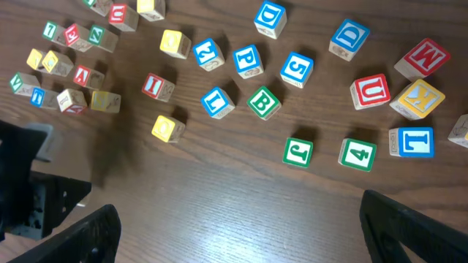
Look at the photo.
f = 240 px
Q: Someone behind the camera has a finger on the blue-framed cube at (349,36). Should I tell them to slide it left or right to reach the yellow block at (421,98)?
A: Right
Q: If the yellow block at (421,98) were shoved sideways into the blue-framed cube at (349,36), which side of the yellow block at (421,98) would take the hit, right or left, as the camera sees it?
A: Left
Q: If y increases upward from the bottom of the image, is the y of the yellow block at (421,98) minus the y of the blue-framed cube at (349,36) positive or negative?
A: Negative
